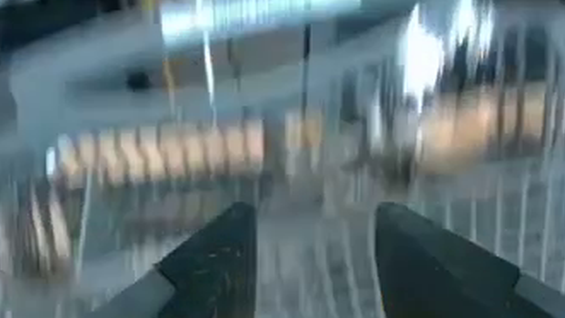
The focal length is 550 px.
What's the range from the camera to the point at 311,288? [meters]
The depth is 0.257 m.
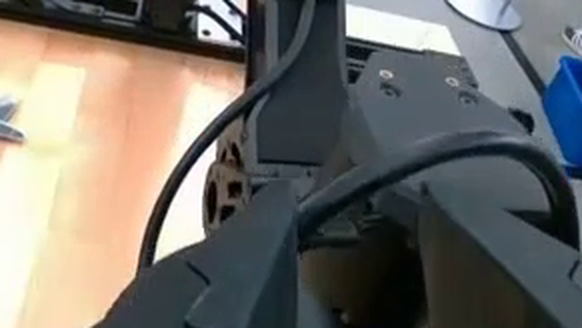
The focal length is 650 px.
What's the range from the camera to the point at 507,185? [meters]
The depth is 0.174 m.
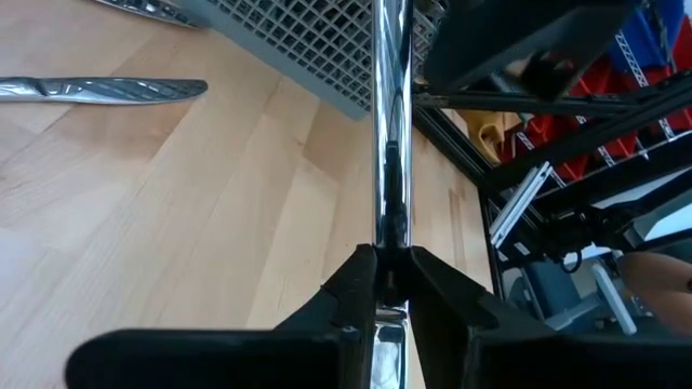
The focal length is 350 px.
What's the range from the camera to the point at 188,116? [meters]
The depth is 0.243 m.
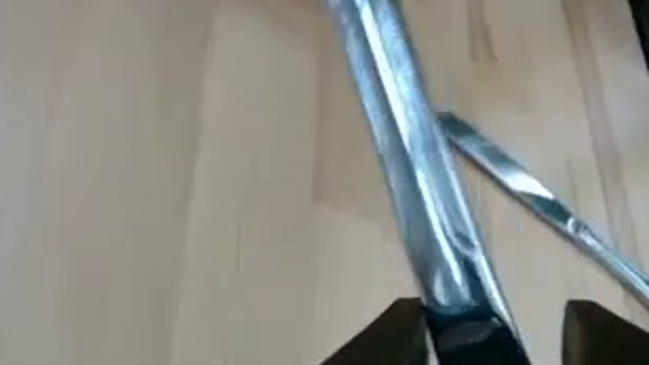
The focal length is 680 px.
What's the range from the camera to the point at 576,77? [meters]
The depth is 0.416 m.
